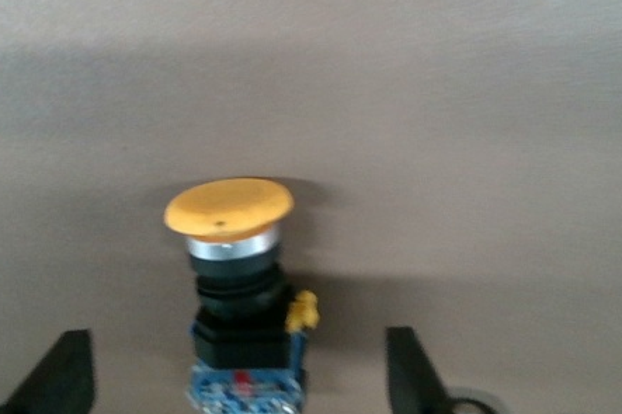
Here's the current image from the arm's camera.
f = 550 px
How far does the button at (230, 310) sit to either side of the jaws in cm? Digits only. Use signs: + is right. -0.3
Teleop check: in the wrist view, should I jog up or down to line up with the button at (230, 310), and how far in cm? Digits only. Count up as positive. +0.7
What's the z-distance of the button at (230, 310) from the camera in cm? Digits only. 16.7
